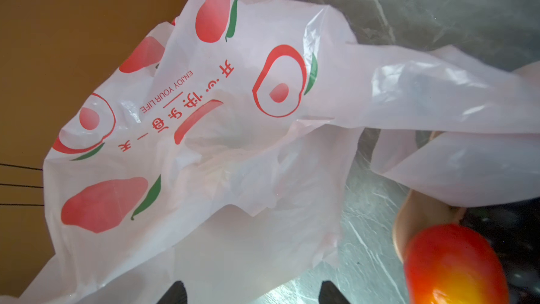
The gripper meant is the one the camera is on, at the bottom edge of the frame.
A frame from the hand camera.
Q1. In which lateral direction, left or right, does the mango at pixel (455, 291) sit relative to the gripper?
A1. right

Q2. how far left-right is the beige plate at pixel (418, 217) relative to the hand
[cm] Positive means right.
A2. +13.4

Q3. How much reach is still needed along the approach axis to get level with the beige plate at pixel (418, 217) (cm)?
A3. 7.6

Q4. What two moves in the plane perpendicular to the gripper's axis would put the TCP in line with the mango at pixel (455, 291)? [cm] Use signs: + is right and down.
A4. +12.0, +2.5

